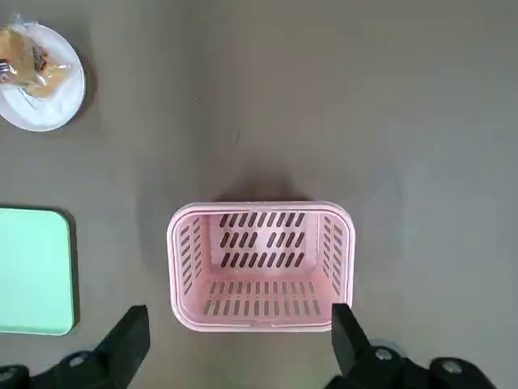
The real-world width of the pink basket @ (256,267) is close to 20 cm.
